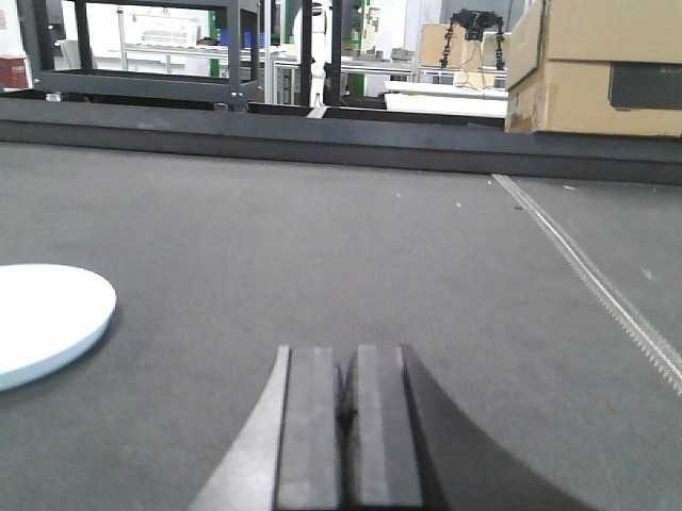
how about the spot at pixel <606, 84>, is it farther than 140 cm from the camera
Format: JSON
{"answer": false}

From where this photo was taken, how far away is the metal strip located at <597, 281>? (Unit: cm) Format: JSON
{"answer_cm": 56.7}

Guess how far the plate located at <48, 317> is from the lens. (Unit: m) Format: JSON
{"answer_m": 0.438}

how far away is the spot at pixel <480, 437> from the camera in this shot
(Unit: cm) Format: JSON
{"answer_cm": 8.7}

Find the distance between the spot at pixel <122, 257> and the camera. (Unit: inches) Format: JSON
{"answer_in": 22.4}

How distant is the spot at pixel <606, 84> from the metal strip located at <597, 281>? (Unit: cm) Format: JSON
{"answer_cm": 48.7}

